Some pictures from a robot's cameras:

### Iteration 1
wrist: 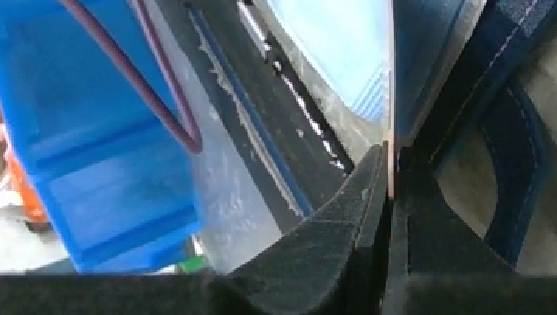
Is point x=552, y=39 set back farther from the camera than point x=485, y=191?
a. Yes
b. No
b.
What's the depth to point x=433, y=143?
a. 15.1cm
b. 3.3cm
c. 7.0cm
a.
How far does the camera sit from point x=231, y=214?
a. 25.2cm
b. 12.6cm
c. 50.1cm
c.

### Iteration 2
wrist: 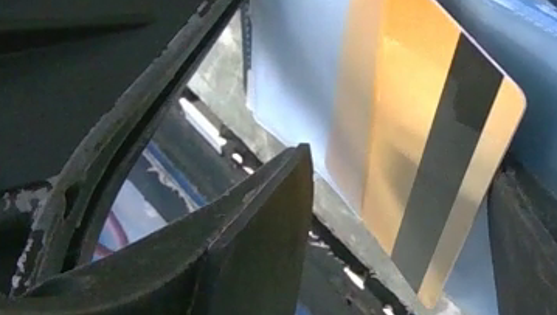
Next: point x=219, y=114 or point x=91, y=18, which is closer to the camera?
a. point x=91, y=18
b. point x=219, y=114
a.

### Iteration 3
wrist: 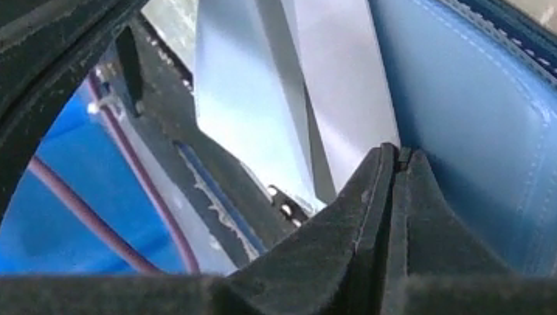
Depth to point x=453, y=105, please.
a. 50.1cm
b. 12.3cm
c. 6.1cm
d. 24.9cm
b.
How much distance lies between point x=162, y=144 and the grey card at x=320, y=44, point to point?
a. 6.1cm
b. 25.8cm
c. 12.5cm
b.
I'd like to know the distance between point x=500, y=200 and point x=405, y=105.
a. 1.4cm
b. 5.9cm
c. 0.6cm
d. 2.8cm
d.
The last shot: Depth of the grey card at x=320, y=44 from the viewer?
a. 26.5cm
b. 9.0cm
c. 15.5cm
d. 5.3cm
c.
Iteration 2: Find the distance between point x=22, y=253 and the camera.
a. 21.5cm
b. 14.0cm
b.
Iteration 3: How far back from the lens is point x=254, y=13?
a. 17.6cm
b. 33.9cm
a.
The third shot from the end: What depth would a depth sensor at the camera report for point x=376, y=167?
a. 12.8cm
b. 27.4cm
a.
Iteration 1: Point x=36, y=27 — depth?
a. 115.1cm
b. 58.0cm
b.
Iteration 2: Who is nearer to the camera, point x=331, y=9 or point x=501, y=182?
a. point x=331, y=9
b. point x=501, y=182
b.
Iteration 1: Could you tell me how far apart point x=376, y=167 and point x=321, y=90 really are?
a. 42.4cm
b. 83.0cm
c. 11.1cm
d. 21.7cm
c.
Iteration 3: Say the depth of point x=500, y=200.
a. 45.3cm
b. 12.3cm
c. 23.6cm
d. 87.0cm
b.
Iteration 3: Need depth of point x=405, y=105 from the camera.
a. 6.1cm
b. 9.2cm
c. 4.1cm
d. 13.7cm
d.
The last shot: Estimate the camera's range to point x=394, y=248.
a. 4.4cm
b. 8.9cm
b.
